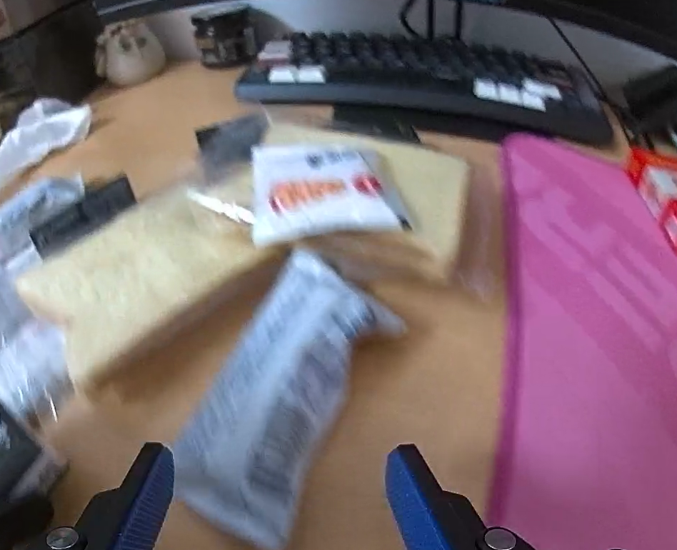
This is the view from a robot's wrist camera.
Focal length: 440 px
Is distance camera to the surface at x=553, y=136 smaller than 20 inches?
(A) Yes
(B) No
A
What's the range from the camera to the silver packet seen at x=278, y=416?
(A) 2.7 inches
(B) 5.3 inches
B
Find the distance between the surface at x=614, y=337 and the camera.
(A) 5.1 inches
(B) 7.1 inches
B
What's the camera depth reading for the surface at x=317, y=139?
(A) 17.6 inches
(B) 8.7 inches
B
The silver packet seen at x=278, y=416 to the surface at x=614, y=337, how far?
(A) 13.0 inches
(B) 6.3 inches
B
